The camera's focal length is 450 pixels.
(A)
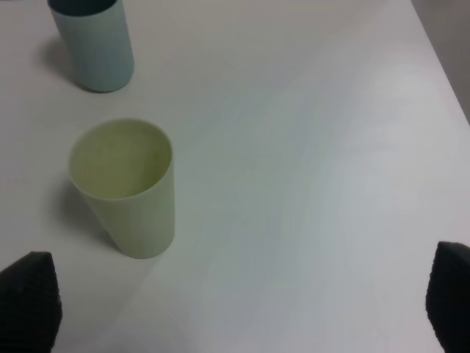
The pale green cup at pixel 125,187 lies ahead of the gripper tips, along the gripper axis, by 26 cm.
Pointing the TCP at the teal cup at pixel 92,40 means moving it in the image up.
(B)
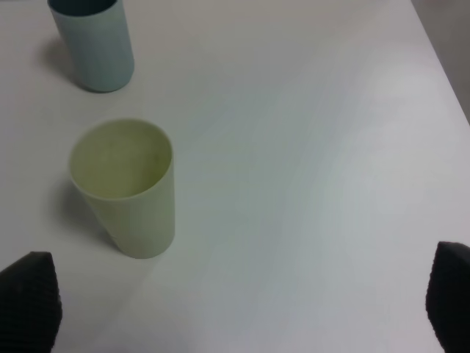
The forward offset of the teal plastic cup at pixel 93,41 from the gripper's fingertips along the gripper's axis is 37 cm.
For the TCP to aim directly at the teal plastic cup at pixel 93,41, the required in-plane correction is 13 cm to the left and 3 cm up.
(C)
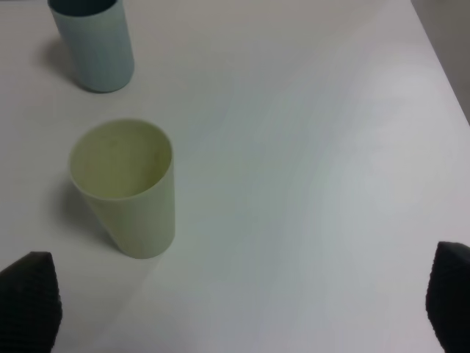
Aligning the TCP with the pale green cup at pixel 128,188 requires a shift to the left.
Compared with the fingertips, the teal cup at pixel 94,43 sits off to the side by 13 cm to the left.
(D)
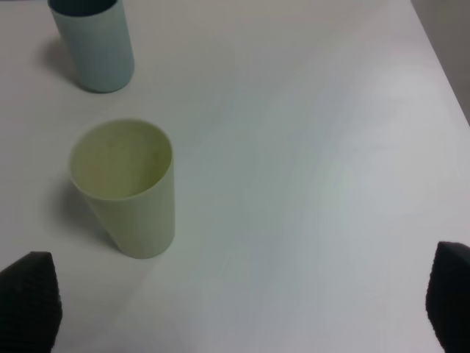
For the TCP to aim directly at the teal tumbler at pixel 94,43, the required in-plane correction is 13 cm to the left and 2 cm up.
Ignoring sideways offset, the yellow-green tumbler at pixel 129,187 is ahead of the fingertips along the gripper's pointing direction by 26 cm.
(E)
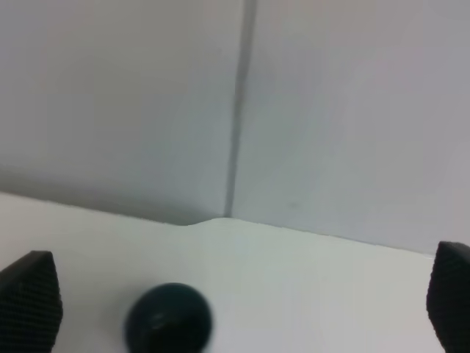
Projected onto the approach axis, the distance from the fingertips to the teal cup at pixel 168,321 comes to 21 cm.
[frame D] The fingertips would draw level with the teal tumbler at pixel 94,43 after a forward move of 37 cm.
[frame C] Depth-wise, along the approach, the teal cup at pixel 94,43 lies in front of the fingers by 37 cm.
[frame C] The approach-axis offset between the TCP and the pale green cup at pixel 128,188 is 26 cm.
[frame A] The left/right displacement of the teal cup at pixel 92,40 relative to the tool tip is 13 cm to the left.
